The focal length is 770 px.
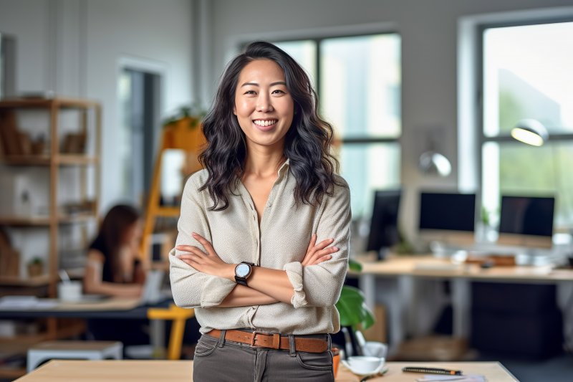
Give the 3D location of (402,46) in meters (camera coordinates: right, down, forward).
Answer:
(0.96, -1.20, 6.34)

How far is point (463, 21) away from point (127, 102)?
2.84m

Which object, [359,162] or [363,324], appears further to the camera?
[359,162]

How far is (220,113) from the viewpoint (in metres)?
1.85

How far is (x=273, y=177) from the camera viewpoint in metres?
1.84

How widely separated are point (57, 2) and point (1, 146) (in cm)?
114

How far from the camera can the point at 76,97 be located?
557 centimetres

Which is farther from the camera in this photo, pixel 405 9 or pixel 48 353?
pixel 405 9

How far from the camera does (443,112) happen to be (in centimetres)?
620

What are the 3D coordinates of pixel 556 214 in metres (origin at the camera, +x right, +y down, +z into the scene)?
(2.15, 0.19, 6.09)

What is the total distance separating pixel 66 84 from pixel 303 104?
4.07 m

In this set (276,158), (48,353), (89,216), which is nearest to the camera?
(276,158)

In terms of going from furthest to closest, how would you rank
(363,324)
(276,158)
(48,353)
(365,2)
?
(365,2)
(48,353)
(363,324)
(276,158)

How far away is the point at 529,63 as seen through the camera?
244 inches

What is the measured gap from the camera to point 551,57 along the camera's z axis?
6109 millimetres

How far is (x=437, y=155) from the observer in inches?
235

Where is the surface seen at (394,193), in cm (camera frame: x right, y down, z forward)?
(80, 2, 565)

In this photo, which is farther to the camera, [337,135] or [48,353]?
[337,135]

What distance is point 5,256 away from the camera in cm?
492

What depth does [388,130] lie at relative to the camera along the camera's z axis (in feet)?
21.9

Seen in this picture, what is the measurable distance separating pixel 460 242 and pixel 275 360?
455 cm

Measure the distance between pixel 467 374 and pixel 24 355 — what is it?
10.5ft

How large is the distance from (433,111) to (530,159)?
2.88 feet
